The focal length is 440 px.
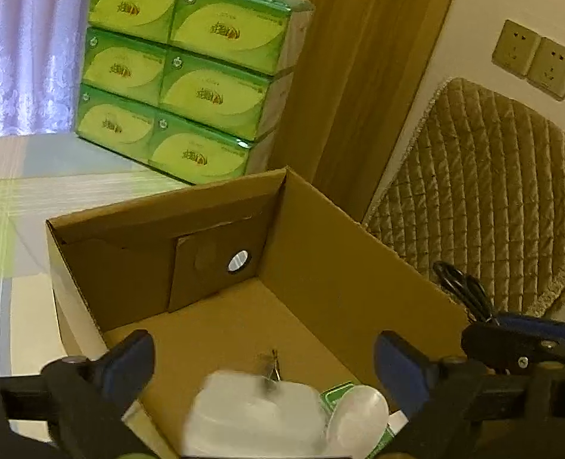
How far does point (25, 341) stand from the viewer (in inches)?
12.54

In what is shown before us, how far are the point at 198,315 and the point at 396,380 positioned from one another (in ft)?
0.980

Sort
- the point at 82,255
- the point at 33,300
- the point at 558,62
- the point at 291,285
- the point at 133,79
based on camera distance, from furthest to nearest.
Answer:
the point at 558,62
the point at 133,79
the point at 291,285
the point at 33,300
the point at 82,255

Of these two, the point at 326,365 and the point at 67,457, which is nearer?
the point at 67,457

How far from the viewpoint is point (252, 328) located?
404 mm

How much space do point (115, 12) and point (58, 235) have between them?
1.145ft

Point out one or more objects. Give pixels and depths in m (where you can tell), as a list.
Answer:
- cardboard box [337, 231]: 0.362 m
- white plug adapter [253, 416]

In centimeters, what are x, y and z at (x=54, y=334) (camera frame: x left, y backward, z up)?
(19.2, -33.4, -8.9)

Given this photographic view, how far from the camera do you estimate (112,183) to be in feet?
1.715

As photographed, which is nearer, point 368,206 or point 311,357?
point 311,357

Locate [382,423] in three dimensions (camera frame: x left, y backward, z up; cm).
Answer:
(-6.1, -24.6, -11.7)

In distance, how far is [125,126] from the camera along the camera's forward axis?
54.6 centimetres

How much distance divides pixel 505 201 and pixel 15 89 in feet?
4.636

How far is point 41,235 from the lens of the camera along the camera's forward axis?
0.418 metres

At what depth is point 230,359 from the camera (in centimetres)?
37.1

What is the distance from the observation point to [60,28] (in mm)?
1167

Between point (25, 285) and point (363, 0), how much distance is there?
67.3cm

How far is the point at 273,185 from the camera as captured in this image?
38.0 cm
